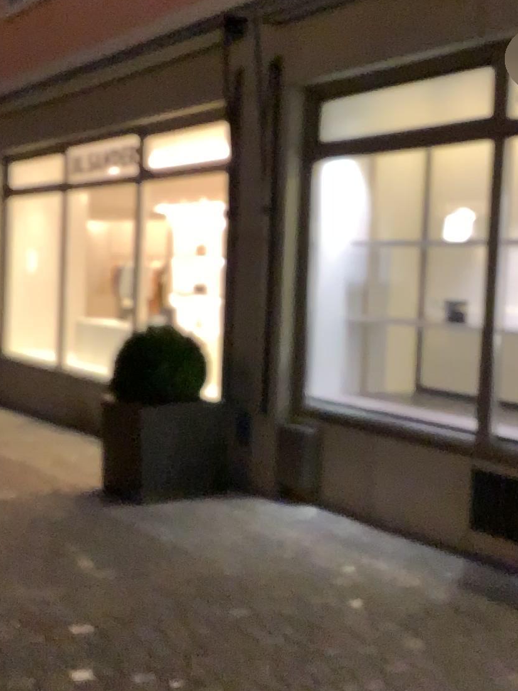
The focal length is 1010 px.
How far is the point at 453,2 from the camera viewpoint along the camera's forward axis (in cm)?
487

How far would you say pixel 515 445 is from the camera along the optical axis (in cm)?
476

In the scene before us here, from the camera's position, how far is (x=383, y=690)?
334 centimetres

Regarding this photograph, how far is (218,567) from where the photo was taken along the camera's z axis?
463 centimetres
